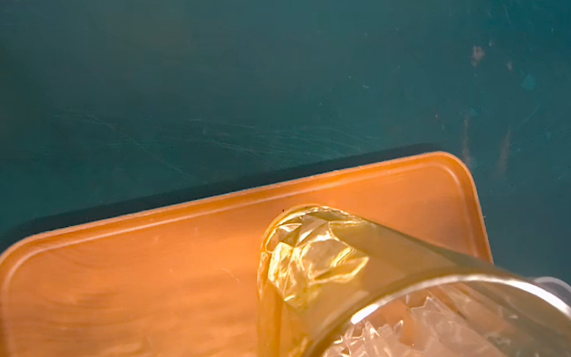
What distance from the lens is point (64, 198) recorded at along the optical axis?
9.85 inches

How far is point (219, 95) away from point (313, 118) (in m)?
0.079

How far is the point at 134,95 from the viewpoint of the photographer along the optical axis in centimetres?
27.5

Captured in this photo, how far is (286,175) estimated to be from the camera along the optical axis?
1.014 feet

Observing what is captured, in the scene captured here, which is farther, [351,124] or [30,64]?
[351,124]

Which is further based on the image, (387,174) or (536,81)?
(536,81)

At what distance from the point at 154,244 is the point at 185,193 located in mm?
39

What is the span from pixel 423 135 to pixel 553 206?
0.165 meters

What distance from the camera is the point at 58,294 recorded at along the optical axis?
239 millimetres

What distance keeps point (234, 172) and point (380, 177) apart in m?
0.127

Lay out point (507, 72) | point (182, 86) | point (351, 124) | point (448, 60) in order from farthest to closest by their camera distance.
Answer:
point (507, 72)
point (448, 60)
point (351, 124)
point (182, 86)

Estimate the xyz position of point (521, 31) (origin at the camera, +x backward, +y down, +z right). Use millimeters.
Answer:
(-427, -142, 245)

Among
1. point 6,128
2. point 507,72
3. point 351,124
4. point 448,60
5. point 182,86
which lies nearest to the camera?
point 6,128

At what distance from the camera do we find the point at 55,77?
0.259m

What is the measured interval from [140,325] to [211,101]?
0.156 m

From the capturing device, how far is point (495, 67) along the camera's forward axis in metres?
0.407

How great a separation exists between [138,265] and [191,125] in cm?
10.0

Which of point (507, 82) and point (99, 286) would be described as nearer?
point (99, 286)

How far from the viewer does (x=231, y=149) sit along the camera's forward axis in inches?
11.66

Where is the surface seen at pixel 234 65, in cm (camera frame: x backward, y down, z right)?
(-30.6, -8.1, -4.1)

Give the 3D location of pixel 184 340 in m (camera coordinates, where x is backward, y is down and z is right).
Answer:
(-0.263, 0.105, -0.070)

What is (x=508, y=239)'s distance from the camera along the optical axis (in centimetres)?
38.3

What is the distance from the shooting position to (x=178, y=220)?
0.893 ft
